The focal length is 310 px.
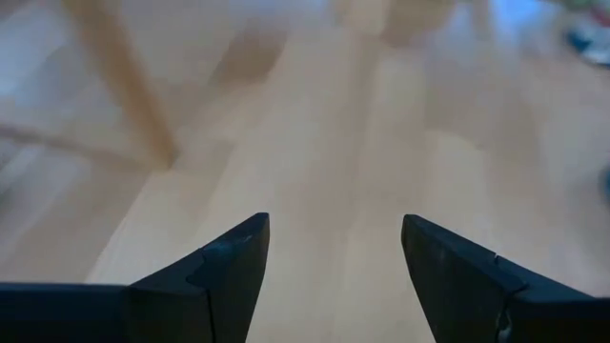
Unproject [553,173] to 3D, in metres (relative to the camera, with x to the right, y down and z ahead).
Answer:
(0.184, -0.001, 0.228)

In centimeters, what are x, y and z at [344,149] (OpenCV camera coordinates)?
(2.7, -1.9, 23.0)

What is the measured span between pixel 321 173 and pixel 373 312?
3.71 inches

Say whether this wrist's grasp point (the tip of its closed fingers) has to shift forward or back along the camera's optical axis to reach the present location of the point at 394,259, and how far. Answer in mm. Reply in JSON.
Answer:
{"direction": "forward", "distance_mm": 78}

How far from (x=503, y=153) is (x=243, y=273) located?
0.237 m

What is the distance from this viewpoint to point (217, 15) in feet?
1.021

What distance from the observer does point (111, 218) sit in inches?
7.52

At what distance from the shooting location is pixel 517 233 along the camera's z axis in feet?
0.659

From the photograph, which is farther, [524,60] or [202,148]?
[524,60]

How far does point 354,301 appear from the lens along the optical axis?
0.173 m

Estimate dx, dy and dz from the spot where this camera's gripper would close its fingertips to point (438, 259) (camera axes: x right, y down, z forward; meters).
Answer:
(0.024, 0.003, -0.029)

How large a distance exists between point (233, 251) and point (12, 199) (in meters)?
0.208

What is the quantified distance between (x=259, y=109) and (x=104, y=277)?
0.504 ft

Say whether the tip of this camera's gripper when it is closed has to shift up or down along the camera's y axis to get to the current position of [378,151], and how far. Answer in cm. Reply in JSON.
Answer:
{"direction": "up", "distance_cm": 3.6}

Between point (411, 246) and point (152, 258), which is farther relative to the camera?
point (152, 258)

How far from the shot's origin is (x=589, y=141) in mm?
248

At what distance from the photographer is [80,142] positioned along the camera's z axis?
0.716ft

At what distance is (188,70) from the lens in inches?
10.51

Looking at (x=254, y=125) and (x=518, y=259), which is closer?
(x=518, y=259)

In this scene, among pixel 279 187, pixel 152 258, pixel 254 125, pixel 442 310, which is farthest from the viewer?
pixel 254 125

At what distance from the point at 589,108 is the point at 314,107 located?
0.798ft

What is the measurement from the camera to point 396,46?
30.0 centimetres

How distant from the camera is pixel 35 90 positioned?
0.244 metres

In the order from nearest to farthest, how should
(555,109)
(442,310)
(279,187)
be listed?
(442,310) → (279,187) → (555,109)

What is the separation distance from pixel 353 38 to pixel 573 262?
9.89 inches

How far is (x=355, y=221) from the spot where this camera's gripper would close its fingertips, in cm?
9.3

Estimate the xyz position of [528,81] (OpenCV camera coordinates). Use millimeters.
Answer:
(205, -87, 284)
